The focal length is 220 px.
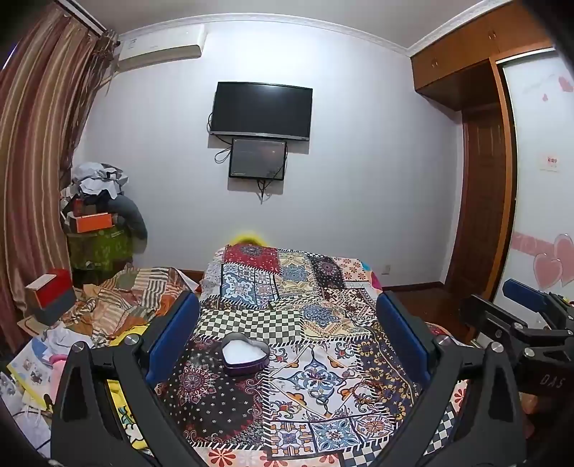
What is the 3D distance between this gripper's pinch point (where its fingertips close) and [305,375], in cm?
34.0

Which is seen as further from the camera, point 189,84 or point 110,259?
point 189,84

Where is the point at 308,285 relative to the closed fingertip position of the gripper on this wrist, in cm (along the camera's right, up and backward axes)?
(8.0, -17.7, -72.9)

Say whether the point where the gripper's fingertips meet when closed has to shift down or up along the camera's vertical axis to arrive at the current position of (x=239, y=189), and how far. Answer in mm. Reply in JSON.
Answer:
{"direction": "up", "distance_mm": 350}

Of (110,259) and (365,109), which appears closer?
(110,259)

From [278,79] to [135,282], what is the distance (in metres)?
1.710

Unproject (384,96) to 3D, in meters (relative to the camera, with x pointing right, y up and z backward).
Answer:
(0.870, 1.216, -1.580)

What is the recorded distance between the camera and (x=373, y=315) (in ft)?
2.369

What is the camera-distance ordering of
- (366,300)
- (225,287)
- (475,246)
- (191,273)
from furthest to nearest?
(475,246)
(191,273)
(366,300)
(225,287)

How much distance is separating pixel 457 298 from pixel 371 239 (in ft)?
3.974

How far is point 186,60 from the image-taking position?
129.3cm

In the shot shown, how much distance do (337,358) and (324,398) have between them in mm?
116

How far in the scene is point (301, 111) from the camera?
1471 millimetres

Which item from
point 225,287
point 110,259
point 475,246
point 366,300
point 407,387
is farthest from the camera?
point 475,246

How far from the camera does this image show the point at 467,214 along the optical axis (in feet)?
5.482

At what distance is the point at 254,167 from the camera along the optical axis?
4.939ft

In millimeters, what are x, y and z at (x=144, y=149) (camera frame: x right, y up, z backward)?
(-1148, 652, -1408)

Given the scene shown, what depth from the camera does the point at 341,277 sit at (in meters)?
0.951

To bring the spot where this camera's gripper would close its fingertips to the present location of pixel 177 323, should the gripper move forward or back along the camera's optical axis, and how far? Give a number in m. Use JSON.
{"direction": "back", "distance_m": 0.044}

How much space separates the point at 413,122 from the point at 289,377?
86.55 inches

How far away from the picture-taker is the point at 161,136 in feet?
4.634

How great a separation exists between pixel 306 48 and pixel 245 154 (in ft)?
3.688

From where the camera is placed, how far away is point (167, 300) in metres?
0.883

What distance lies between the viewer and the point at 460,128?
5.690 feet

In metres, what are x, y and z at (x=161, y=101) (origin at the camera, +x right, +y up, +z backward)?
(-1.029, 1.056, -1.347)

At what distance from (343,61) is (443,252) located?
86.10 inches

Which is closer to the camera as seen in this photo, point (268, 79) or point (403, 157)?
point (268, 79)
